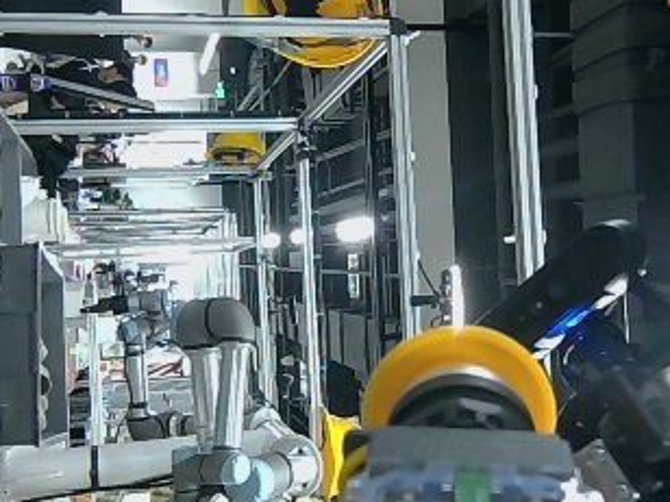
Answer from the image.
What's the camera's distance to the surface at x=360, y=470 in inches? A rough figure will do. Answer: 7 in
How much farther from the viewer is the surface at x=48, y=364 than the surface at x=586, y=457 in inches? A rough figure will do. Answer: 69 in
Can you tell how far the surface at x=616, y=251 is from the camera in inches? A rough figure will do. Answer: 15 in
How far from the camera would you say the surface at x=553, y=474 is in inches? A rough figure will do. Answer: 6 in
